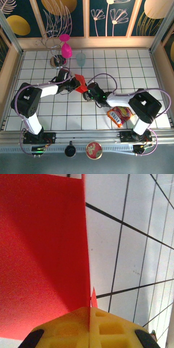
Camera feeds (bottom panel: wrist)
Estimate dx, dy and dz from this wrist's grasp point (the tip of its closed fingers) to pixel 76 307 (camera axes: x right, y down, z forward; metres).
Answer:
(-0.012, 0.013, 0.054)

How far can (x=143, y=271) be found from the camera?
284 millimetres

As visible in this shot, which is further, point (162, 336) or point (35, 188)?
point (162, 336)

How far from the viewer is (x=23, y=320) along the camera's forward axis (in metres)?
0.110

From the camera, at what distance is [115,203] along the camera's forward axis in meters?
0.178

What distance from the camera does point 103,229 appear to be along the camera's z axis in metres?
0.168

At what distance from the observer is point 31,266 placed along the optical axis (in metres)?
0.109

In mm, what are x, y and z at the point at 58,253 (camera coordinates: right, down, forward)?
(-25, -7, 125)

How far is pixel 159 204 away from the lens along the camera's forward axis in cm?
29.7

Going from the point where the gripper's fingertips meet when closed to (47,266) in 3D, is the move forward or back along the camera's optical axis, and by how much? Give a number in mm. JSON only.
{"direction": "forward", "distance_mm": 26}

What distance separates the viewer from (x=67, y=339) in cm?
5.8

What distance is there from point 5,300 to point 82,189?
11.3cm

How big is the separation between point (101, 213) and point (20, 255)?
100 millimetres

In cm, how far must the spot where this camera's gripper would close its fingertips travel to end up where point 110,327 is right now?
2.5

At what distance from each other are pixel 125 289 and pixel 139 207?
13.5 centimetres

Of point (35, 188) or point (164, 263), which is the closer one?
point (35, 188)

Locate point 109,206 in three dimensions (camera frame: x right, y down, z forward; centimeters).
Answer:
(2.7, -6.5, 17.1)

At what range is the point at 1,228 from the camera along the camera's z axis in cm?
9.1

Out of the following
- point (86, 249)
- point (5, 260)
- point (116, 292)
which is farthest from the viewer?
point (116, 292)

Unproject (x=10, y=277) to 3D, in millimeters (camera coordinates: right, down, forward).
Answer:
(-53, 11, 99)

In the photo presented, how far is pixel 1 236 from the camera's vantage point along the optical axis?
0.302 feet

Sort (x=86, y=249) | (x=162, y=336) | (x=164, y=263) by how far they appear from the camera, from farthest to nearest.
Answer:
(x=162, y=336) → (x=164, y=263) → (x=86, y=249)

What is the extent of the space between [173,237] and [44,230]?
435 millimetres

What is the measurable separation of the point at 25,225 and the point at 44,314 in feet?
0.244

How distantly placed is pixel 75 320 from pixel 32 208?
0.082 m

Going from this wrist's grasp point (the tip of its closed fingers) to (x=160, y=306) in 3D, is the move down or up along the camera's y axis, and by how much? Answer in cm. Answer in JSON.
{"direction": "down", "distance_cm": 10.2}

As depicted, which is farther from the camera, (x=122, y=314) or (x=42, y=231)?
(x=122, y=314)
